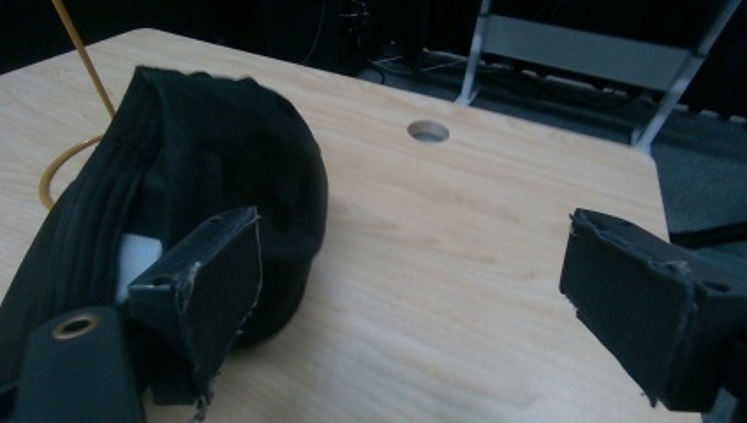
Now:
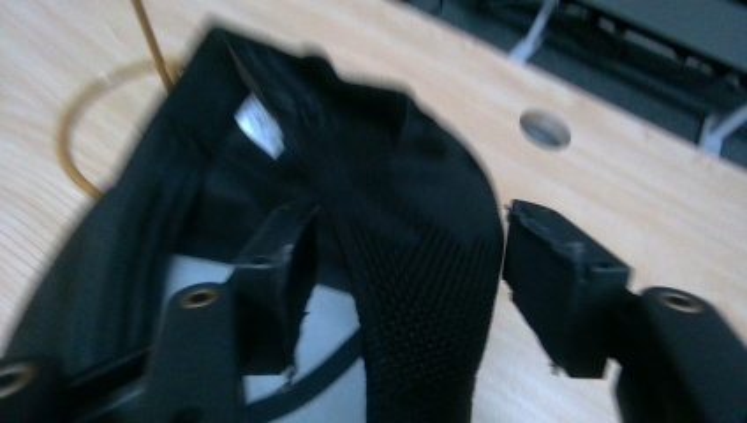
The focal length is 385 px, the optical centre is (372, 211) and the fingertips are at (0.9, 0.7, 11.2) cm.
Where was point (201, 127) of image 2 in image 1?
[139, 142]
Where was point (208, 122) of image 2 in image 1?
[144, 138]
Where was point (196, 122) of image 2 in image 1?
[135, 139]
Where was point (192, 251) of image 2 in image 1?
[139, 230]
